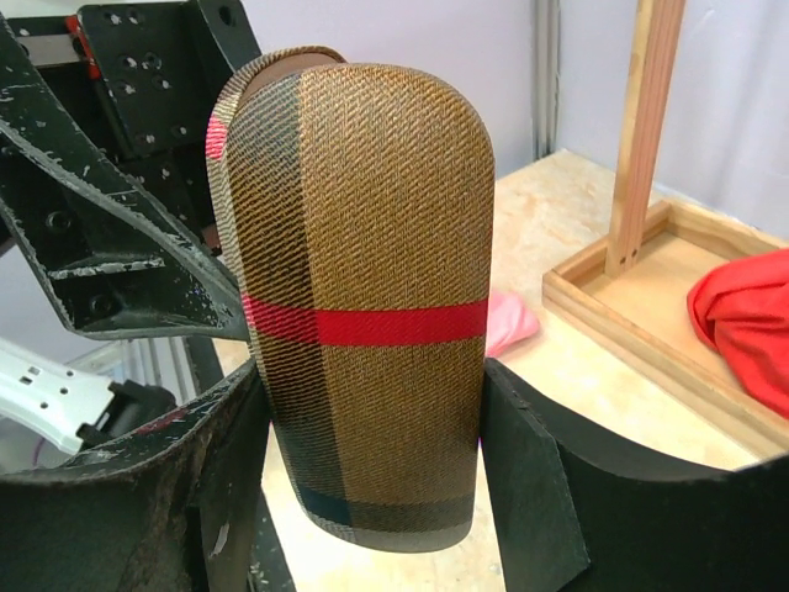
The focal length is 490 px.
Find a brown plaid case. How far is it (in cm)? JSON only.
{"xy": [351, 169], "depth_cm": 9.5}
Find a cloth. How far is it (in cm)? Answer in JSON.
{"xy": [737, 305], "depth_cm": 47.7}
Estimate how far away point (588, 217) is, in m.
0.741
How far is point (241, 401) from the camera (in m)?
0.111
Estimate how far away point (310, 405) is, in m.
0.123
